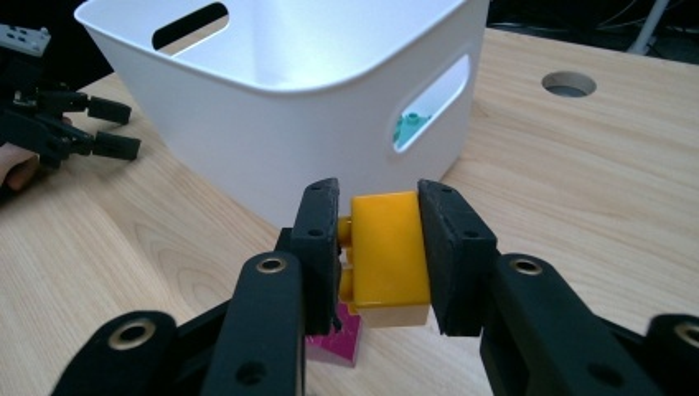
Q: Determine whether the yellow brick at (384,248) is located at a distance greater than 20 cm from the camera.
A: No
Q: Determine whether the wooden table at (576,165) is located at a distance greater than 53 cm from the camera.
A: No
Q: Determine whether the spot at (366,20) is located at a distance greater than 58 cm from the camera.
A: No
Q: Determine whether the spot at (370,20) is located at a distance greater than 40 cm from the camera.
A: No
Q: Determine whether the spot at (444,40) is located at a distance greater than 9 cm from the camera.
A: Yes
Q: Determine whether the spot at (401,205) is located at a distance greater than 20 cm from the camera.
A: No
